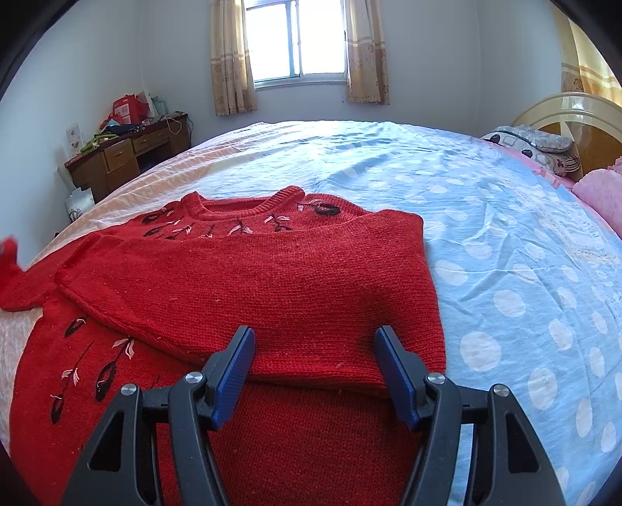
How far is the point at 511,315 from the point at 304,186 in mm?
271

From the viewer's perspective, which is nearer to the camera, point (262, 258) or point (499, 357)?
point (499, 357)

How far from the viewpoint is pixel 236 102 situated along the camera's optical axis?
1628mm

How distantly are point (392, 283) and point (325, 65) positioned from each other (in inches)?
86.70

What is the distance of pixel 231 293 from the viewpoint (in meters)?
0.14

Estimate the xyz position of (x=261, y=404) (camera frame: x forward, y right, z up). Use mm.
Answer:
(97, -24, -63)

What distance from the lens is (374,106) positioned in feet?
5.28

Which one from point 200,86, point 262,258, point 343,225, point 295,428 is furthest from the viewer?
point 200,86

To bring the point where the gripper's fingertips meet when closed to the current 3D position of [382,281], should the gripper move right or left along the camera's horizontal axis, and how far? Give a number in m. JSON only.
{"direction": "right", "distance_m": 0.040}

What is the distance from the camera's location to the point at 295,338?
119mm

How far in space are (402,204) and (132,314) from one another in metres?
0.29

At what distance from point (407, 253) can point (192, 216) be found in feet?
0.79

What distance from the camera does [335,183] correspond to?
30.7 cm

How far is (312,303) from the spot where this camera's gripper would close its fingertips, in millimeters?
18

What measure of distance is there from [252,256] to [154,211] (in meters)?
0.25

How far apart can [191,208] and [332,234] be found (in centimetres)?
20.0

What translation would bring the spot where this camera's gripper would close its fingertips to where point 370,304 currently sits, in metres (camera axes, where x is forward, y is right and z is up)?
(0.001, 0.030, 0.017)

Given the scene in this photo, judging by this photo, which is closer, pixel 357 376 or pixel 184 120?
pixel 357 376

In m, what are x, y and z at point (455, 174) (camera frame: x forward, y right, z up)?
(0.355, 0.255, 0.170)

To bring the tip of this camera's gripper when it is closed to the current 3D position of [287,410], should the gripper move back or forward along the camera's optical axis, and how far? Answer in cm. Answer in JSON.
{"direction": "back", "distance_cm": 3.4}

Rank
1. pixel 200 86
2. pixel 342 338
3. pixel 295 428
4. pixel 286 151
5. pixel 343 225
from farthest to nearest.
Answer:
pixel 200 86, pixel 286 151, pixel 343 225, pixel 342 338, pixel 295 428

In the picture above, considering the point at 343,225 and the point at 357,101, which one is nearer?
the point at 343,225

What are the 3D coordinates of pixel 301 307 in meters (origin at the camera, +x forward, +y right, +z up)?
(0.131, -0.007, -0.021)

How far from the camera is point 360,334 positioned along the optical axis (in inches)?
4.65

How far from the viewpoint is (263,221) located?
22.8 cm

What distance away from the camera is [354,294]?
13.5 centimetres

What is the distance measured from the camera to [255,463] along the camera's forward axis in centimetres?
7.4
